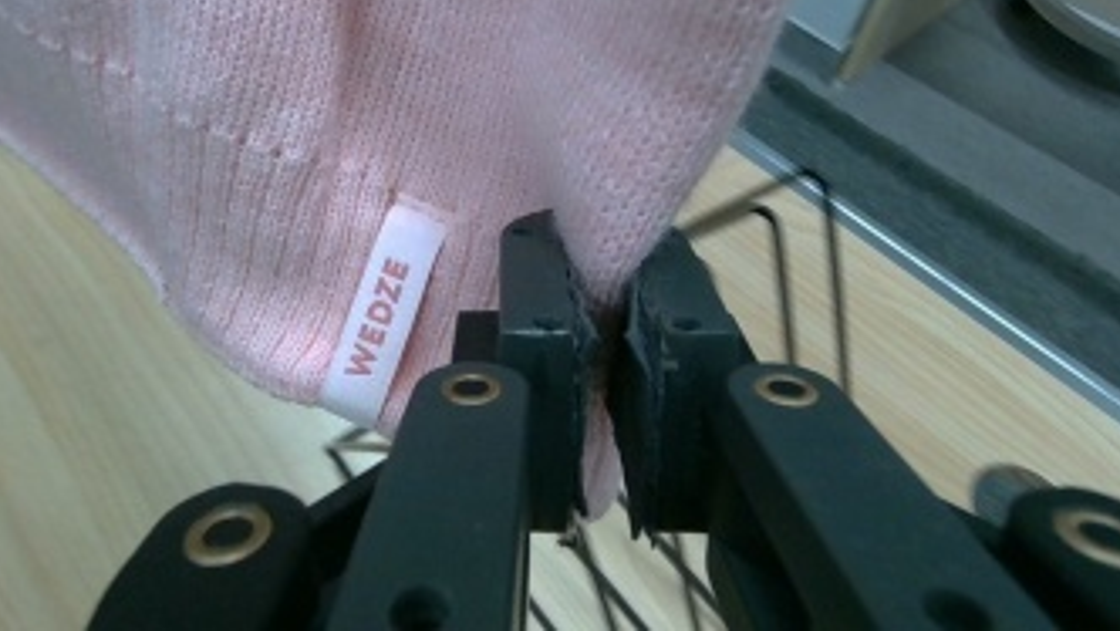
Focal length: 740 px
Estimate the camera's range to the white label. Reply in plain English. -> The white label has a depth from the camera of 5.3 in.
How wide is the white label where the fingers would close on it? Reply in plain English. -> A grasp on the white label requires a jaw opening of about 0.4 in.
